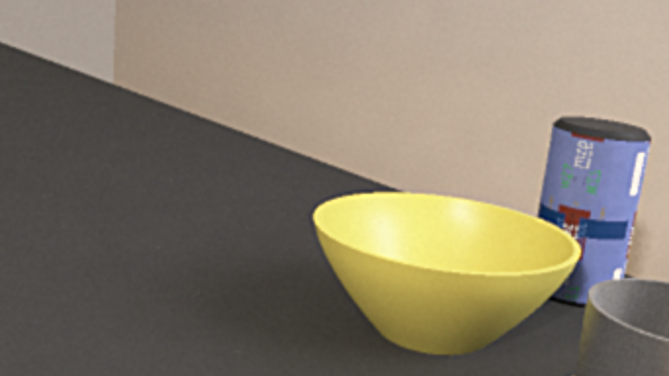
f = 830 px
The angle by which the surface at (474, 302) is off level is 61°.
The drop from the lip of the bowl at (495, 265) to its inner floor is 0.06 metres.
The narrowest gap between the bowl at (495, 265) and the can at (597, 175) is 0.03 metres.
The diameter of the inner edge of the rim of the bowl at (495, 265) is 0.15 metres.
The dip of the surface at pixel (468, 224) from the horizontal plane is 63°.
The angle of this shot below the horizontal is 14°.
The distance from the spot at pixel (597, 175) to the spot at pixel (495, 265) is 0.09 metres.
